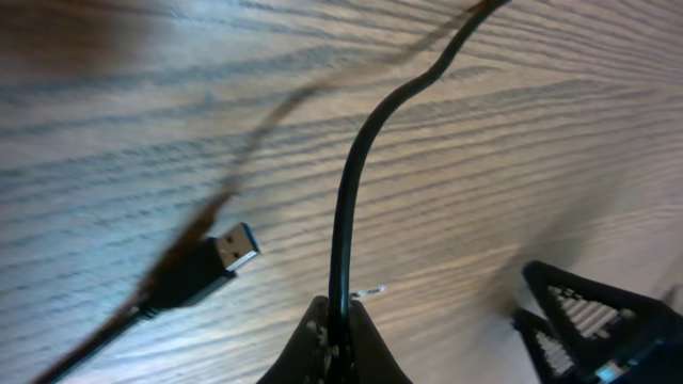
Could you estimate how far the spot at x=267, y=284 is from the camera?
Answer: About 0.153 metres.
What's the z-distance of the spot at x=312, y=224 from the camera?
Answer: Roughly 0.149 metres from the viewpoint.
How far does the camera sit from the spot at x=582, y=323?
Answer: It's 0.235 metres away.
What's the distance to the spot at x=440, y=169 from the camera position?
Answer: I'd say 0.173 metres.
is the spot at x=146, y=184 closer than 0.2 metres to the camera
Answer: yes
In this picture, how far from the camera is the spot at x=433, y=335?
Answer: The spot at x=433, y=335 sits about 0.264 metres away.
